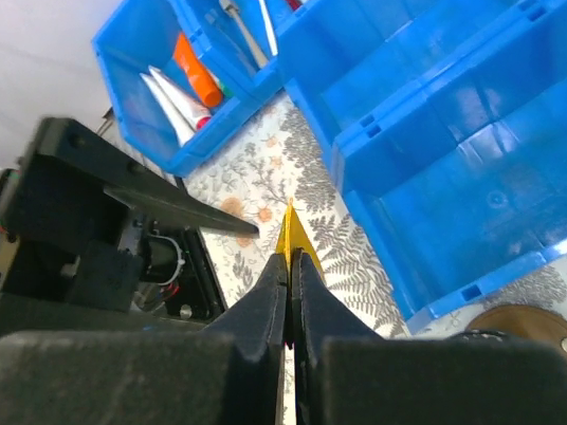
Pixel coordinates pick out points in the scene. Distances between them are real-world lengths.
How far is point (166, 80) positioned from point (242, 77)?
6.91 inches

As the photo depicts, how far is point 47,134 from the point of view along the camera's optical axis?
20.3 cm

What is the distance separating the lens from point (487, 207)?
37.1 centimetres

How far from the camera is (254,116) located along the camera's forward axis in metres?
0.552

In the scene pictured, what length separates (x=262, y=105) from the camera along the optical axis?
1.730 feet

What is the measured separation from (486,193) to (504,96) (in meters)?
0.087

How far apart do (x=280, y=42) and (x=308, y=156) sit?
0.137 m

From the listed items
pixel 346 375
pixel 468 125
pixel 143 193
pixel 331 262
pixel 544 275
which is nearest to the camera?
pixel 346 375

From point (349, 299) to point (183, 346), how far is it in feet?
1.359

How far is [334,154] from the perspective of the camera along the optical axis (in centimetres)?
35.7

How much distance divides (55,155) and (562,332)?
0.355 m

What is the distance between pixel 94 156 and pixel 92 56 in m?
0.515

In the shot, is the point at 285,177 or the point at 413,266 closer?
the point at 413,266

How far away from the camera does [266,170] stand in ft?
1.724

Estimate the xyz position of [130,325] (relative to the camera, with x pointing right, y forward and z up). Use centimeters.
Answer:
(-7.9, 21.6, -5.8)

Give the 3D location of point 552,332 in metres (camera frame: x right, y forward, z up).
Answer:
(0.205, 0.307, -0.091)

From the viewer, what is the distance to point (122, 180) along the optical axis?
0.727 ft

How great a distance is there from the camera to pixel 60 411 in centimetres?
3.1

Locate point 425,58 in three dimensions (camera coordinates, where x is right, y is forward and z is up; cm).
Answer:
(14.9, 42.8, 16.2)

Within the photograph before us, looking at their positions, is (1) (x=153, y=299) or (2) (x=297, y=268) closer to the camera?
(2) (x=297, y=268)

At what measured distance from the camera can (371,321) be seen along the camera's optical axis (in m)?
0.416

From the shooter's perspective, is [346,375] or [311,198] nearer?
[346,375]

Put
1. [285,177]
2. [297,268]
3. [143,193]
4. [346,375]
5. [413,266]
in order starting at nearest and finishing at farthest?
[346,375]
[297,268]
[143,193]
[413,266]
[285,177]
